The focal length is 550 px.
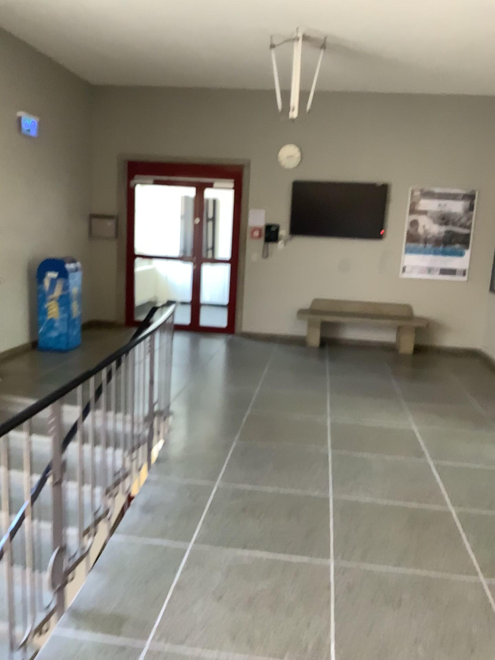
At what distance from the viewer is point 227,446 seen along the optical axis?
3.94 m

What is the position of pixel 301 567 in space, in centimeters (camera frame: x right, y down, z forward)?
(25, 113, 256)

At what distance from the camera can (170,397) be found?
4930 mm

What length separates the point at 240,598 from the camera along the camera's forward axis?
2326mm

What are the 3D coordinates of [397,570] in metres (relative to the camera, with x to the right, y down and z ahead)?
(0.70, 1.15, 2.57)

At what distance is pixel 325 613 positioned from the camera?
226cm

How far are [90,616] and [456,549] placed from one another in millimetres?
1765

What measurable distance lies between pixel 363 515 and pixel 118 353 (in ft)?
5.34

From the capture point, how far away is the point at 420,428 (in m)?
4.42

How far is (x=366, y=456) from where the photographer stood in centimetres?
385

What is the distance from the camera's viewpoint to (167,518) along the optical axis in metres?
2.94

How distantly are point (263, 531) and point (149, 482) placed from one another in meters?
0.86

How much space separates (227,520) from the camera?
2.94m

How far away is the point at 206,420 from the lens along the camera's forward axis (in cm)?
443

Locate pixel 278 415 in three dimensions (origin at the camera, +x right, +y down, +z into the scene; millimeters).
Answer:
(267, 772, 4629)

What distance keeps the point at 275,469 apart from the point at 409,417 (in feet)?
5.26
